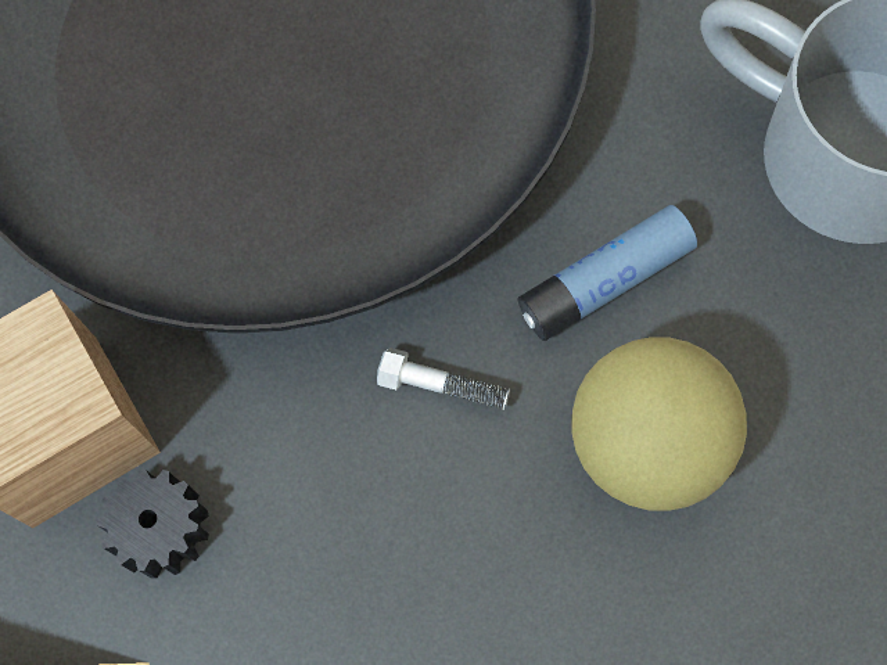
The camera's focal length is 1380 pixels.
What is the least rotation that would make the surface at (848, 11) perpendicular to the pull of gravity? 90 degrees
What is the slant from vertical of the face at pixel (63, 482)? 0 degrees
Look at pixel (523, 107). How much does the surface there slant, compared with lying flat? 26 degrees
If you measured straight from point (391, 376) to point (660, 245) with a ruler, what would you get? 0.105 meters
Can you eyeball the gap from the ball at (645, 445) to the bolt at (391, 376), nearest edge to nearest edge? 0.026 meters
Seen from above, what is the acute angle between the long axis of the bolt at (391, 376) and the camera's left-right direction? 16 degrees
